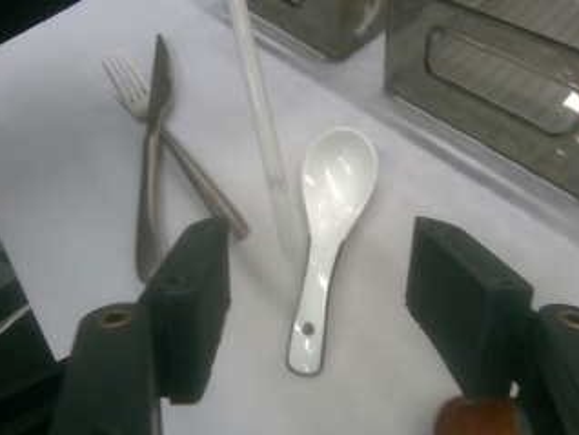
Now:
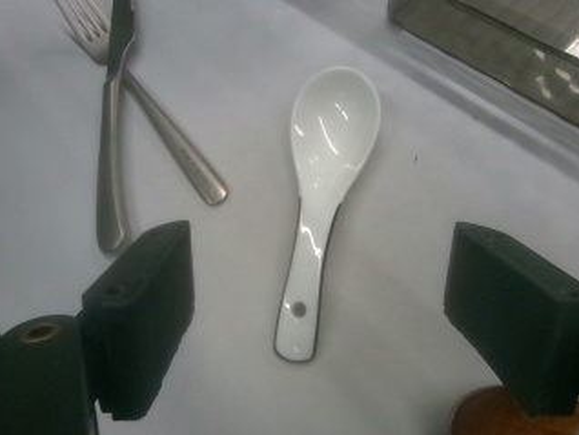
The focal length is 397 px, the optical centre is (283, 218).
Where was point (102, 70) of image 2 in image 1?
[143, 126]
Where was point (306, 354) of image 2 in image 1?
[314, 367]
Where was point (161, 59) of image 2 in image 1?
[192, 118]
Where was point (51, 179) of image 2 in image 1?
[98, 218]
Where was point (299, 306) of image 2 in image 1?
[308, 326]
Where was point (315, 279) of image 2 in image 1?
[322, 304]
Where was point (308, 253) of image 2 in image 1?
[316, 283]
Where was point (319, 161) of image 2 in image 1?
[326, 205]
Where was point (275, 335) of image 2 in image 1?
[288, 352]
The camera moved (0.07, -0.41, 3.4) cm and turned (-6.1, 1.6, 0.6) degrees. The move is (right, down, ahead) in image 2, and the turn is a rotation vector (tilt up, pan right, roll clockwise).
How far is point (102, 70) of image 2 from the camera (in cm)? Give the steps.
Same point in image 1: (143, 126)
Lens distortion: small
Without the rotation = (143, 126) rotated by (6.1, -1.6, -0.6) degrees = (125, 81)
Parallax in x = 125 − 102 = 23 px
Pixels from centre = 125 − 283 = -158 px
Depth = (focal length × move right − pixels from centre × move ahead) ÷ parallax = (397 × 0.07 − (-158) × 3.4) ÷ 23 = (27.79 − (-537.2)) ÷ 23 = 564.99 ÷ 23 = 24.6 cm
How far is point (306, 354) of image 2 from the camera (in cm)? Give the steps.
Same point in image 1: (314, 367)
Lens distortion: small
Without the rotation = (314, 367) rotated by (6.1, -1.6, -0.6) degrees = (303, 320)
Parallax in y = 320 − 354 = -34 px
Pixels from centre = 320 − 218 = 102 px
Depth = (focal length × move down − pixels from centre × move ahead) ÷ parallax = (397 × (-0.41) − 102 × 3.4) ÷ (-34) = (-162.77 − 346.8) ÷ (-34) = -509.57 ÷ (-34) = 15.0 cm
